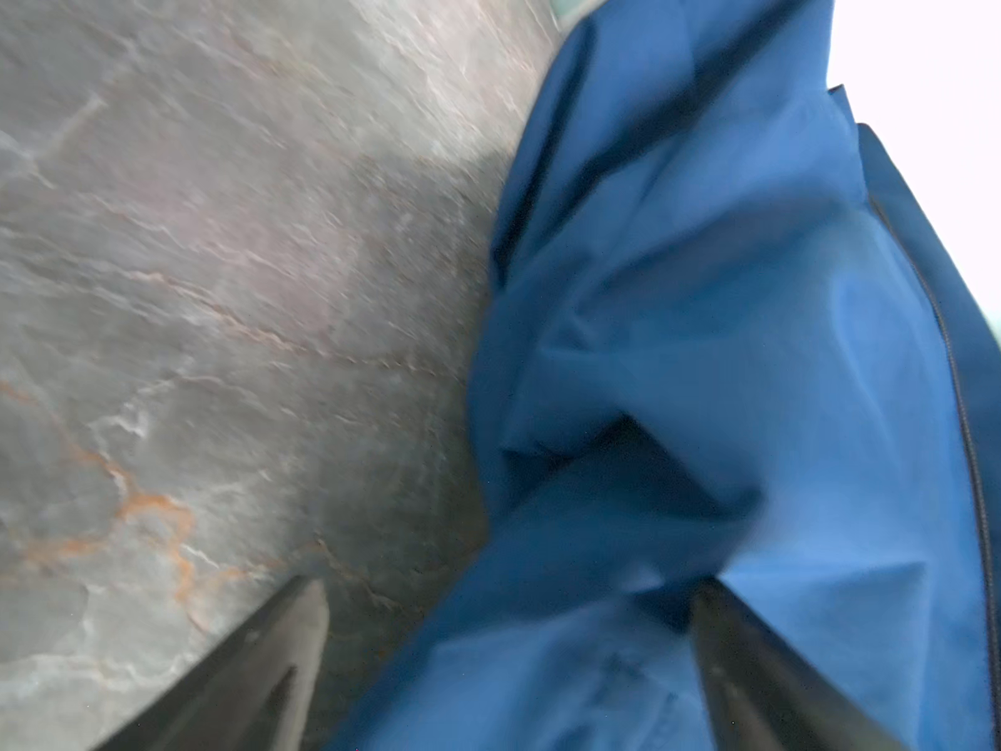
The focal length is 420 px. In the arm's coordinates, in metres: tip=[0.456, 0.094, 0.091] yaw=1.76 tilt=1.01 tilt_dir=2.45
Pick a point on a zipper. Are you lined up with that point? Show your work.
Zipper: at (963, 418)
Going straight down, the gripper lands at: (333, 538)
Gap right in the image ≈ 0.167 m
Gap up in the image ≈ 0.037 m
Image right, in the arm's axes = (cos(yaw), sin(yaw)) = (cos(1.76), sin(1.76)) = (-0.188, 0.982)
Image up, in the arm's axes = (-sin(yaw), cos(yaw)) = (-0.982, -0.188)
Move = gap right × image right + gap up × image up = 0.167 × (-0.188, 0.982) + 0.037 × (-0.982, -0.188) = (-0.068, 0.157) m
Goal = tip + move = (0.456, 0.094) + (-0.068, 0.157) = (0.388, 0.251) m
Distance to move = √((-0.068)² + 0.157²) = 0.171 m
Lined up (within 0.02 m)? 0.171 ≥ 0.02, so no
